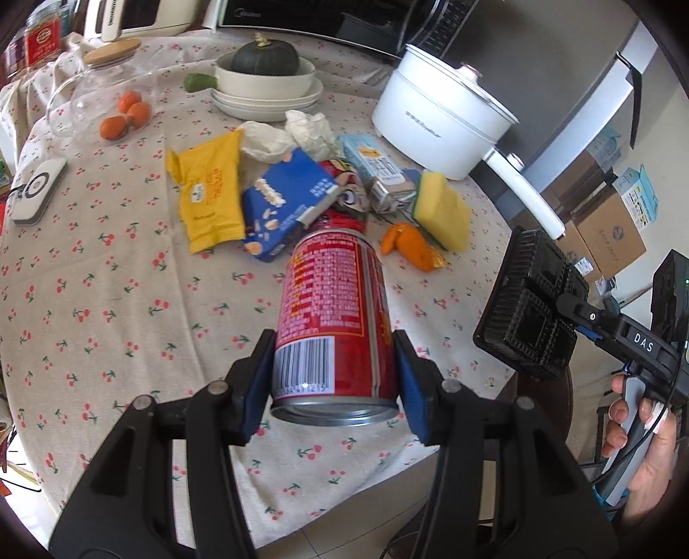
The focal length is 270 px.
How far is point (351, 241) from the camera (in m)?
0.12
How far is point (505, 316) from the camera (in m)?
0.16
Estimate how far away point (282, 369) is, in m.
0.09
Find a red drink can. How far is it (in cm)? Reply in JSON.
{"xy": [333, 318], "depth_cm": 9.3}
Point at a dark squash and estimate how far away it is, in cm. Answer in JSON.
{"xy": [265, 58], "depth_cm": 26.3}
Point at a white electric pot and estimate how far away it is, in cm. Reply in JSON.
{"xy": [443, 115], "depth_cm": 31.6}
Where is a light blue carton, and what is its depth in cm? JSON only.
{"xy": [374, 163], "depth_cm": 28.8}
